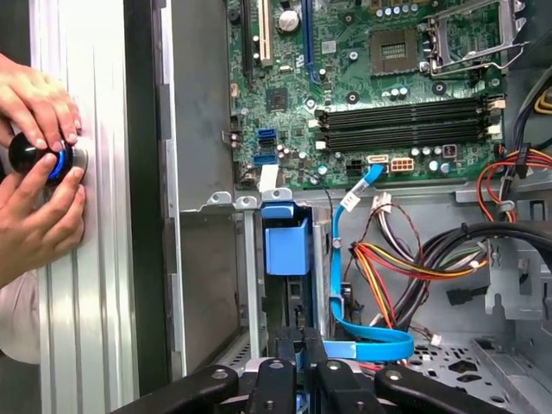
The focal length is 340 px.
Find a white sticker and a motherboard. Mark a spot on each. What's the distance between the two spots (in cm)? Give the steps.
White sticker: at (329, 47), depth ≈ 32.4 cm
Motherboard: at (343, 86), depth ≈ 32.1 cm
Difference across the image ≈ 4.2 cm
Depth difference = 32.4 - 32.1 = 0.3 cm
Straight-line distance = √(difference across the image² + depth difference²) = √(4.2² + 0.3²) = 4.2 cm
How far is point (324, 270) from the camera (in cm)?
20.5
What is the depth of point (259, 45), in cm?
33.4
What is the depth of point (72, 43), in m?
0.41
